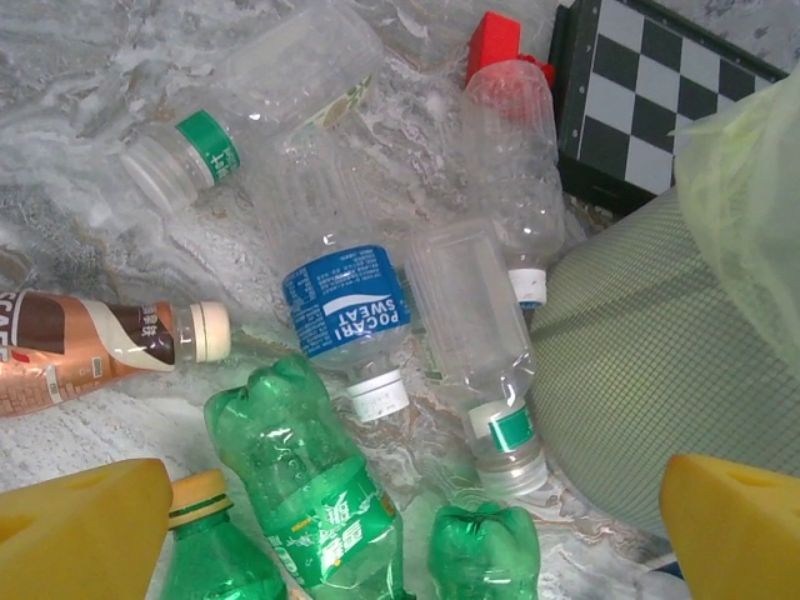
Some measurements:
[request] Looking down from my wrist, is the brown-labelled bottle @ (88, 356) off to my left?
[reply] yes
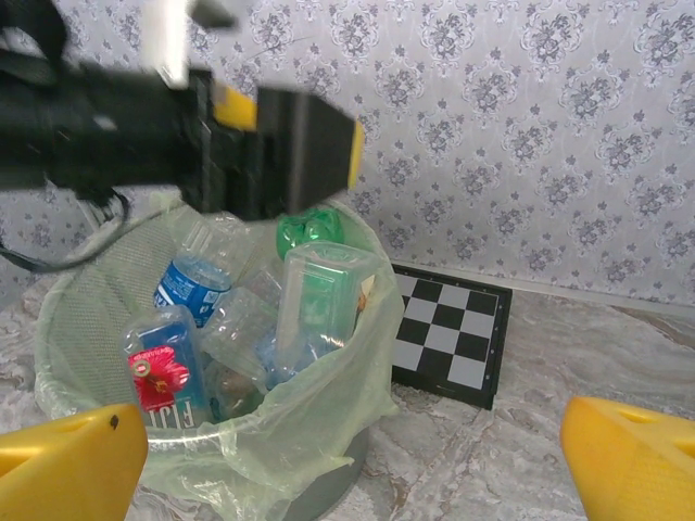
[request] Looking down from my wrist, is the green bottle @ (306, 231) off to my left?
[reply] yes
